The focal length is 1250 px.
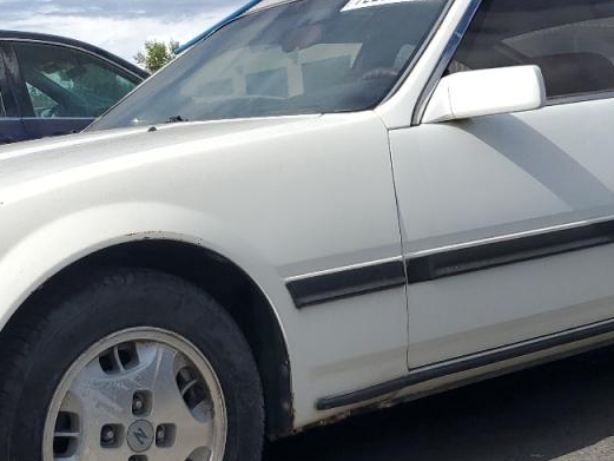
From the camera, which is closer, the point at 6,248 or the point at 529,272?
the point at 6,248

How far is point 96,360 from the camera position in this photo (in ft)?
8.80

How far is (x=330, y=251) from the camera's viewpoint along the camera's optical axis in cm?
304

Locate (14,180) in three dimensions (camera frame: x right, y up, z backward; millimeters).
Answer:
(-648, 110, -2753)

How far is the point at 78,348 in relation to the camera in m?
2.62

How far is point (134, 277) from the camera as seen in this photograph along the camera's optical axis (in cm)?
275

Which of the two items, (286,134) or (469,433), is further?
(469,433)

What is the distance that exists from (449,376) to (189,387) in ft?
2.65

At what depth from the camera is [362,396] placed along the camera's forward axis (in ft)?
10.3

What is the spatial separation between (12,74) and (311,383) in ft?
13.1

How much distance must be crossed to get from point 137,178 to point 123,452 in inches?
24.0

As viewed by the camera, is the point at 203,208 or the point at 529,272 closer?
the point at 203,208

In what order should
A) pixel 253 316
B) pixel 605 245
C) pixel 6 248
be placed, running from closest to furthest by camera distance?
pixel 6 248, pixel 253 316, pixel 605 245

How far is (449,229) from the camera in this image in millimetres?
3285

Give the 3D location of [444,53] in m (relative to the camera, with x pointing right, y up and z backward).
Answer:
(0.38, 0.48, -3.52)

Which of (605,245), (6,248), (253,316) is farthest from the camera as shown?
(605,245)

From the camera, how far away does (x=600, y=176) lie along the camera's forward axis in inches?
146

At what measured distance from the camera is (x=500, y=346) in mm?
3455

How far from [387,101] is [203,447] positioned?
106 centimetres

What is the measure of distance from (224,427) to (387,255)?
0.62 m

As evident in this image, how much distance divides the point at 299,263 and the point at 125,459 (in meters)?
0.63

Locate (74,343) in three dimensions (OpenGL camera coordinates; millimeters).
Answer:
(-491, -239, -2617)

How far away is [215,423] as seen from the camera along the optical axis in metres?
2.85
